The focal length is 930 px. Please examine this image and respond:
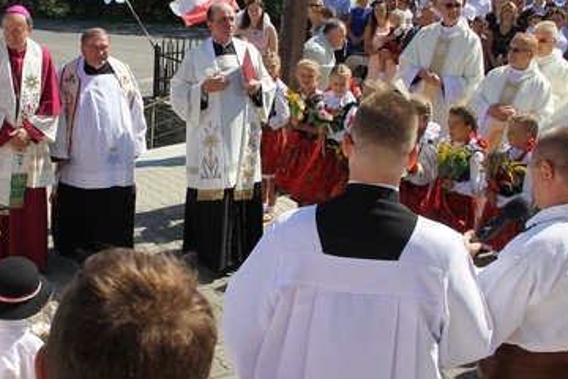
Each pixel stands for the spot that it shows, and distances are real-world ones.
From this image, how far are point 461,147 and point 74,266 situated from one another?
11.0ft

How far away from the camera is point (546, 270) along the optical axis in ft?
11.3

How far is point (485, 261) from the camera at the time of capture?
8427 mm

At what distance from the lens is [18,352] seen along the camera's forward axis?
3398 mm

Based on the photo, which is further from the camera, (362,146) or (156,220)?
(156,220)

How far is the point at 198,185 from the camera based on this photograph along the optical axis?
25.0ft

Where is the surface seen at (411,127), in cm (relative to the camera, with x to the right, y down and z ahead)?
(42, -21, 312)

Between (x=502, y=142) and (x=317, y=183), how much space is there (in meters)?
1.62

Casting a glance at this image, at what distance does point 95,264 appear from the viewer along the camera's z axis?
176cm

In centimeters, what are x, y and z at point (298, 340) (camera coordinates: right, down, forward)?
(5, 49, 308)

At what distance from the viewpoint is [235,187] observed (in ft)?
25.3

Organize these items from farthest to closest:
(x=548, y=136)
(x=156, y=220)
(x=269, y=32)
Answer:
(x=269, y=32) > (x=156, y=220) > (x=548, y=136)

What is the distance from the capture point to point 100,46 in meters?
7.52

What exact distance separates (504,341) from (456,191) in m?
3.61

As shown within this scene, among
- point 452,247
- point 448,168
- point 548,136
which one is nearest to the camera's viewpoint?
point 452,247

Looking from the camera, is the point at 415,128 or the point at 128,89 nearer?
the point at 415,128

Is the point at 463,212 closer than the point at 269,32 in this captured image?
Yes

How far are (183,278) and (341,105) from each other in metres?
6.47

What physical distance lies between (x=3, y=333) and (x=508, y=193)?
4.53m

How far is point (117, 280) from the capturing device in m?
1.69

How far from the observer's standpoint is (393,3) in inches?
566

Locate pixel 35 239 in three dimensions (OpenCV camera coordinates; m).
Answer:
(-2.04, 0.41, 7.53)

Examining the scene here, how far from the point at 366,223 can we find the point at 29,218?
16.5ft
